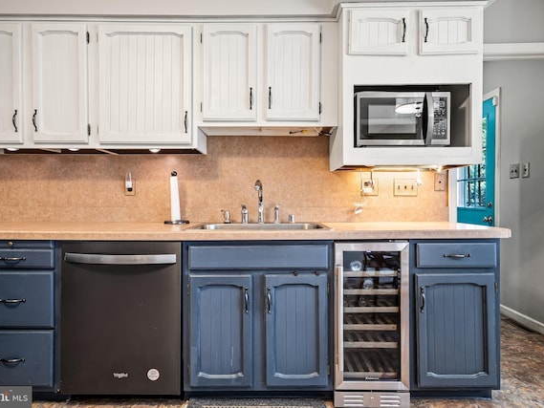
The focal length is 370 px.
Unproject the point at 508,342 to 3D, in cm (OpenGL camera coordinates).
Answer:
(177, -104, -275)

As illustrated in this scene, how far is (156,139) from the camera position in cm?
216

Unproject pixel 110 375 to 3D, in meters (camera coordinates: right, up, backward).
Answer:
(-0.83, -0.88, -1.88)

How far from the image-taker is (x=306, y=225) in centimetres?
241

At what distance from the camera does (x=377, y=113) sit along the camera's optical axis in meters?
2.11

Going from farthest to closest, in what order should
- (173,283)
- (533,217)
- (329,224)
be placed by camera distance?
(533,217) > (329,224) > (173,283)

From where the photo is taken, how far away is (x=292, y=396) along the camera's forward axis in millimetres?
1948

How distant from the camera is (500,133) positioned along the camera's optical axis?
3454mm

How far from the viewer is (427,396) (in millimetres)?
1951

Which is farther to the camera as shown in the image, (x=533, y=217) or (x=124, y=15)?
(x=533, y=217)

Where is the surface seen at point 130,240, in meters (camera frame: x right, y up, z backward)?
(-0.71, -0.18, -1.85)

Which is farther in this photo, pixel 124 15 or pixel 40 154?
pixel 40 154

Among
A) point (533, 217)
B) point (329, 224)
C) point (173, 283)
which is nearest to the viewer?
point (173, 283)

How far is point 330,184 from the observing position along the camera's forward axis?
252cm

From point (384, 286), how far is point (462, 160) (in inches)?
33.9

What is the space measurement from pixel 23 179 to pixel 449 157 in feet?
9.05

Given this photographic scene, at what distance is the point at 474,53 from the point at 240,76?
134cm

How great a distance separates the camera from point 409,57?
2.09 meters

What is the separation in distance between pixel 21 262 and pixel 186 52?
1449mm

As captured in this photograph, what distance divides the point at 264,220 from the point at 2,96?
1.75 m

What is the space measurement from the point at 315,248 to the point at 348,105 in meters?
0.85

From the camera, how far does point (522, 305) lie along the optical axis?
10.5 ft

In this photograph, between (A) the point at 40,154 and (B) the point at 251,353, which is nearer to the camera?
(B) the point at 251,353
